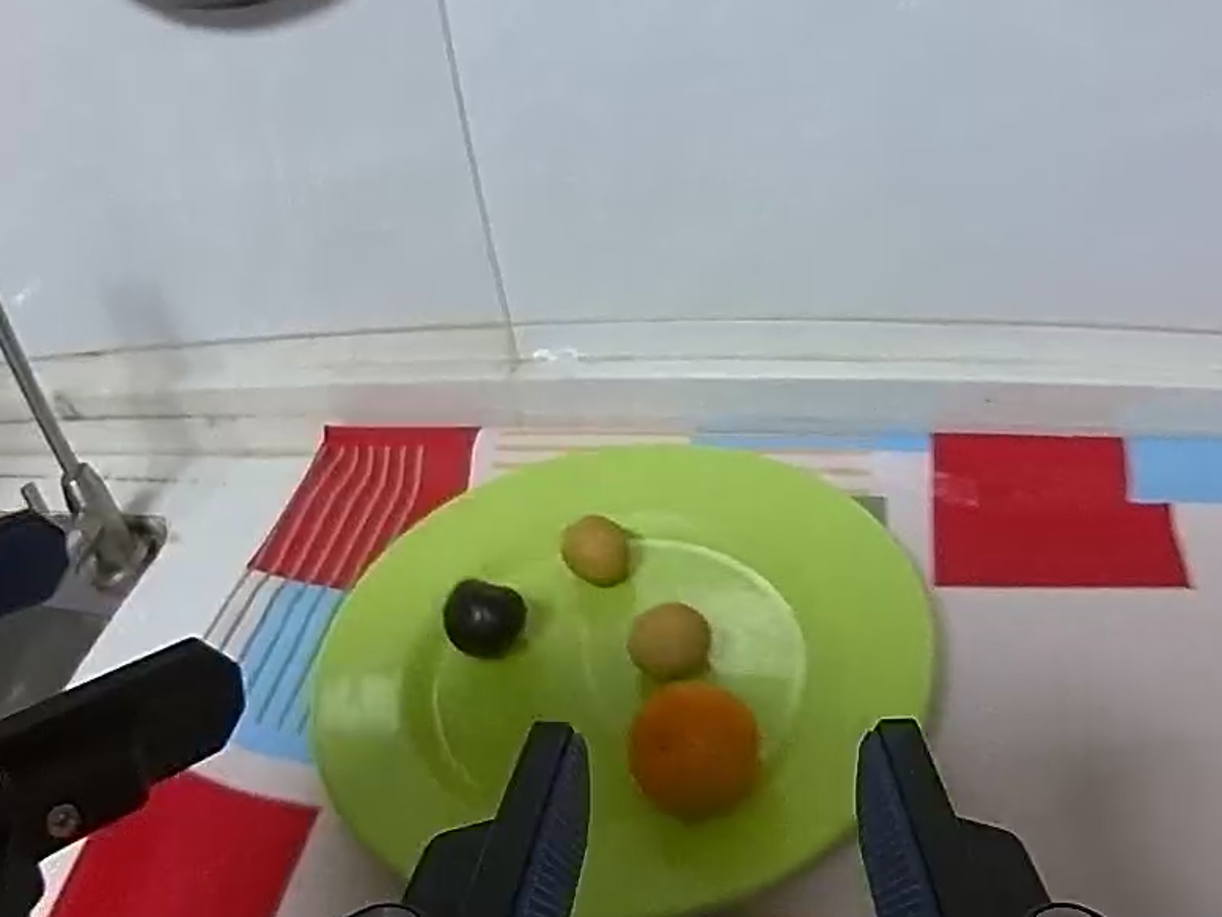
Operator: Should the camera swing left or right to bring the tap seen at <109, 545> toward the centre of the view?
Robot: Left.
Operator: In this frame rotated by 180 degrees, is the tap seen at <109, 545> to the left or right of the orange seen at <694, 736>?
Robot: Right.
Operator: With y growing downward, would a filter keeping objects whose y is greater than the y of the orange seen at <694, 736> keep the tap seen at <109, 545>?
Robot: No.
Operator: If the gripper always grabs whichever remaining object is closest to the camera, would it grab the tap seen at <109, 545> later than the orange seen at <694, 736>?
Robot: Yes.
